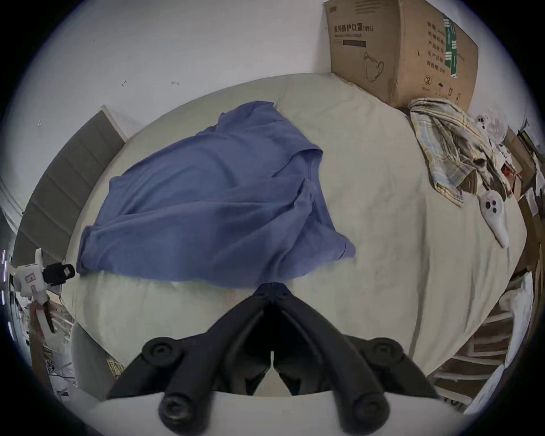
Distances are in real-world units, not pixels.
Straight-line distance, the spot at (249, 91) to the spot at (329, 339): 780 mm.
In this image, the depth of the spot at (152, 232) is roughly 202 mm.
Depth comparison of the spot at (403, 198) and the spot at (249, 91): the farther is the spot at (249, 91).
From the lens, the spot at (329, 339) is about 50 mm away.
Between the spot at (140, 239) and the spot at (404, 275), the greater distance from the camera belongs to the spot at (140, 239).
